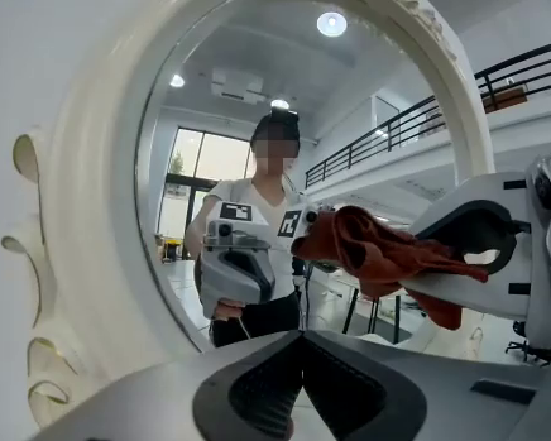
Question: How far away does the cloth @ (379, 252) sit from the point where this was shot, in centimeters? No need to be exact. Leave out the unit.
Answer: 10

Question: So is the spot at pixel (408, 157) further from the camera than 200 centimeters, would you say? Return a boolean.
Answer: true

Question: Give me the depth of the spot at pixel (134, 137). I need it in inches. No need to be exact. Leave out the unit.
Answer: 4

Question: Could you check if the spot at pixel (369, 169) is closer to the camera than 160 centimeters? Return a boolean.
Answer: false

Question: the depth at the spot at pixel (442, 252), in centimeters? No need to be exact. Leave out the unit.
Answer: 10

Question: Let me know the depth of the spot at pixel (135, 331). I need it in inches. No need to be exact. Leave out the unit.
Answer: 3

